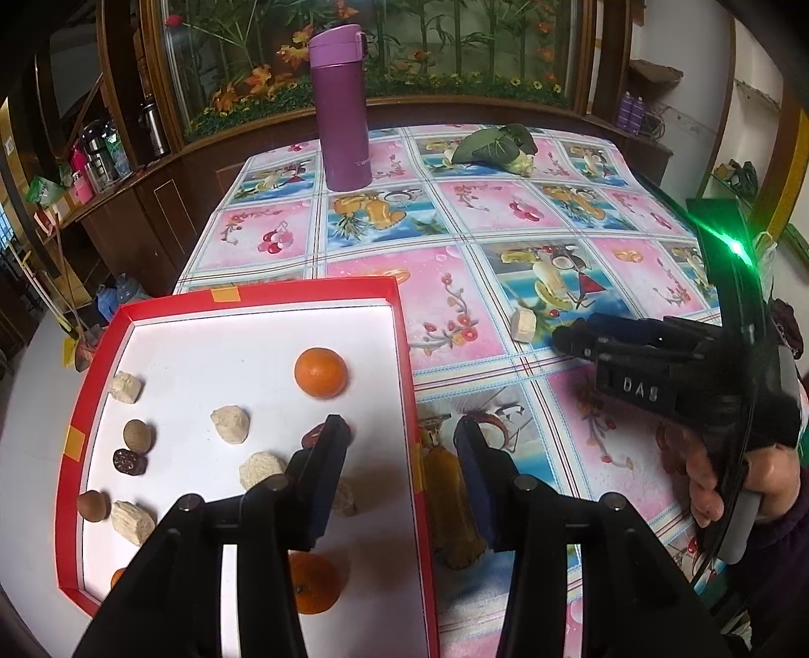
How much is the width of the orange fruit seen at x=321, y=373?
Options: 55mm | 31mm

31mm

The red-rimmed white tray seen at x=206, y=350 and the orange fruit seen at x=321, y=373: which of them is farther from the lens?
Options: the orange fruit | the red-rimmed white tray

the red-rimmed white tray

